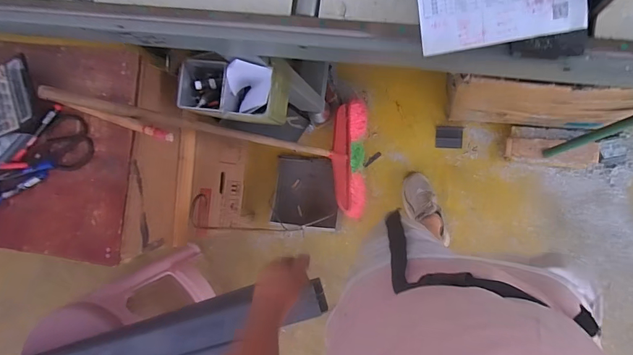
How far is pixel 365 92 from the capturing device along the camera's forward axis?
137.1cm

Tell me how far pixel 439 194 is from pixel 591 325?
93.5cm

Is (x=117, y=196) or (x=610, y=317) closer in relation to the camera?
(x=117, y=196)

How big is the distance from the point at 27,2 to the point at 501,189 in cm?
130.4

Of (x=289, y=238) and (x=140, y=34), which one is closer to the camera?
(x=140, y=34)

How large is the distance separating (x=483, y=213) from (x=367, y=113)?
0.532 meters

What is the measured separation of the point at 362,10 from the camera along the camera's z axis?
23.81 inches

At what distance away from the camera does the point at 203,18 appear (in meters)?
0.664

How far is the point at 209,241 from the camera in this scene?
1.514 meters

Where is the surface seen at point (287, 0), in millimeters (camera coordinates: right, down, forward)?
(-44, -281, 635)

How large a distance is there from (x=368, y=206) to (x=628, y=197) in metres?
0.851

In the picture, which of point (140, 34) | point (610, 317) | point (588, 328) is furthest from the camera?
point (610, 317)

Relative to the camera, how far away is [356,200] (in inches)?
51.50

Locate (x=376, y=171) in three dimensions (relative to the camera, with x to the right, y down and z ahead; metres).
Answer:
(0.220, -0.020, 1.385)

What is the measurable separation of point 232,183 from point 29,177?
52.7 centimetres

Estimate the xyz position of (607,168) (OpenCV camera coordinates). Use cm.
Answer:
(94.4, -2.9, 117.7)

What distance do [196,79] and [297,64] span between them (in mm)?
375

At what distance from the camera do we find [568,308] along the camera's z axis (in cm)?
41.2

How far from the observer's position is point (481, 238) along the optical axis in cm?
128.9

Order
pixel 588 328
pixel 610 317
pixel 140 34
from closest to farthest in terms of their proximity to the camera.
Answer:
pixel 588 328 → pixel 140 34 → pixel 610 317

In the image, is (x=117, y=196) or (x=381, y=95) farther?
(x=381, y=95)

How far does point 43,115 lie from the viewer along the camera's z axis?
2.709ft

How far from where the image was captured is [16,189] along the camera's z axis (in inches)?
34.04
